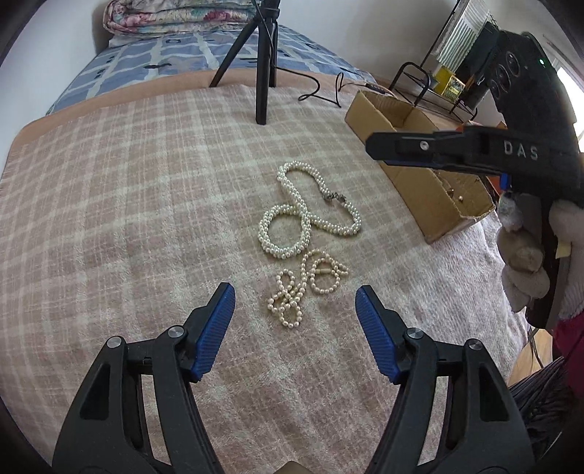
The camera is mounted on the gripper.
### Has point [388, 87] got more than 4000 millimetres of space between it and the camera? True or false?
False.

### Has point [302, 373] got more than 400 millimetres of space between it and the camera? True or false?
False.

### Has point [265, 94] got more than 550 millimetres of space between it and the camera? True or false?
False.

